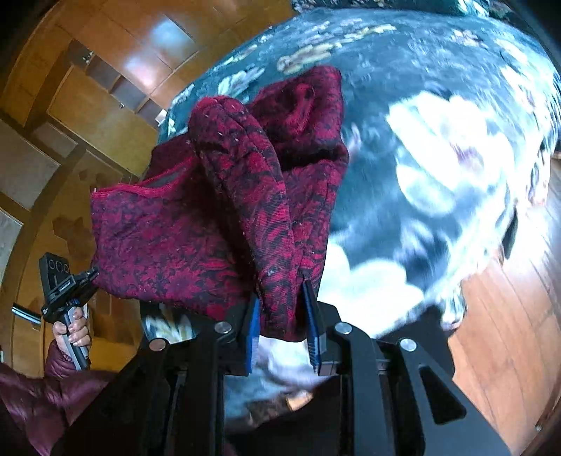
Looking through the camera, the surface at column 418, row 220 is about 17 cm away.
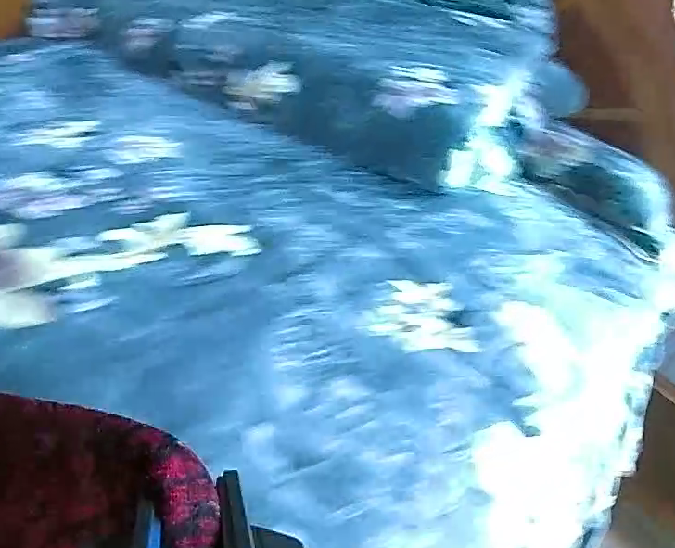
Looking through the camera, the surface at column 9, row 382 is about 33 cm away.
